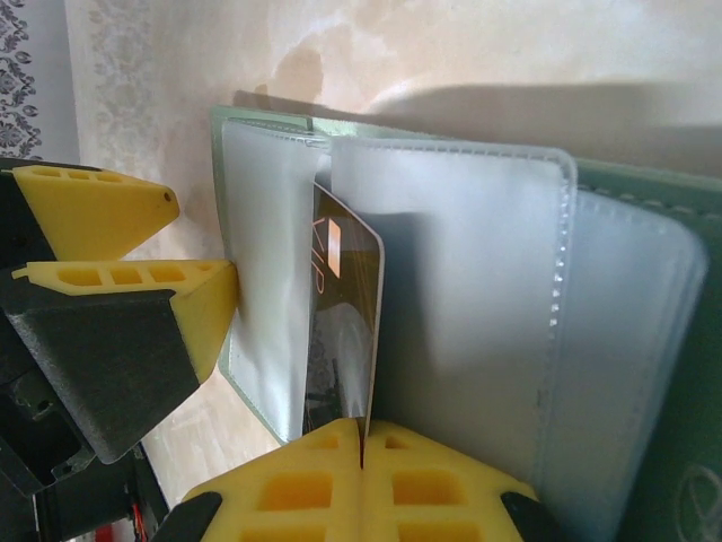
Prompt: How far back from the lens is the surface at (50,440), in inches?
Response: 5.0 in

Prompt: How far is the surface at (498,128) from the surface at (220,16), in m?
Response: 0.129 m

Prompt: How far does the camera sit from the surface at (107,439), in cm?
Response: 12.8 cm

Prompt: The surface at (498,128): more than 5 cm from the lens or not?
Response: yes

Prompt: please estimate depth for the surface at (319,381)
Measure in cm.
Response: 11.7 cm

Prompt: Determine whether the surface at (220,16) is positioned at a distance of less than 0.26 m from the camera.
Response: yes

